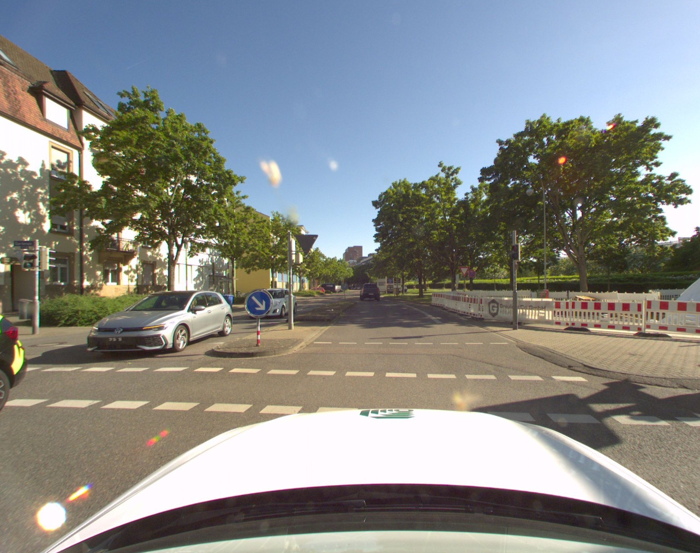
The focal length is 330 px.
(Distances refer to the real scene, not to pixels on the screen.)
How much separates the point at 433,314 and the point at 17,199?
24.5m

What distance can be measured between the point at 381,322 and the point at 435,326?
93.7 inches

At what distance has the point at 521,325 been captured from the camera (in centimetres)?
1146

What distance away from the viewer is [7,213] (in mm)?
20525

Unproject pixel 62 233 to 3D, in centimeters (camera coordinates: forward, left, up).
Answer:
(2357, 1846, 275)

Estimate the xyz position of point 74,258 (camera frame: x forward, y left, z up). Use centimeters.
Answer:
(2443, 1845, 119)

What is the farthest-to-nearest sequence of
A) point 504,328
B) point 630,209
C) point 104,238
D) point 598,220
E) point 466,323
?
point 104,238 → point 598,220 → point 630,209 → point 466,323 → point 504,328

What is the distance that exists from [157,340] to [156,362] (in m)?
0.70

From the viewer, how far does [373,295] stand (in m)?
33.7

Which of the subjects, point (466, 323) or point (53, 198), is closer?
point (466, 323)

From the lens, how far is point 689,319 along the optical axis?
11269mm

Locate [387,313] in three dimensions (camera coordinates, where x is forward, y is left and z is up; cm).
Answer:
(1803, -220, -204)

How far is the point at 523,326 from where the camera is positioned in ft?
37.5

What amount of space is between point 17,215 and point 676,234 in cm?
4295

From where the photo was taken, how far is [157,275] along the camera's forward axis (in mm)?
32602

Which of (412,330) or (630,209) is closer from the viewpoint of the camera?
(412,330)

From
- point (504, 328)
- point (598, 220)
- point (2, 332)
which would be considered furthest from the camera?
point (598, 220)

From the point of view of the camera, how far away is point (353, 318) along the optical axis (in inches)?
594

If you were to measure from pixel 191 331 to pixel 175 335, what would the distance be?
650 mm

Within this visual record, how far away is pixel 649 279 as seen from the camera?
3473 cm

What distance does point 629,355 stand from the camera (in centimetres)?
613

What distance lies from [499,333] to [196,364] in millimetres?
8456

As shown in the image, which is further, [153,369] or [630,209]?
[630,209]
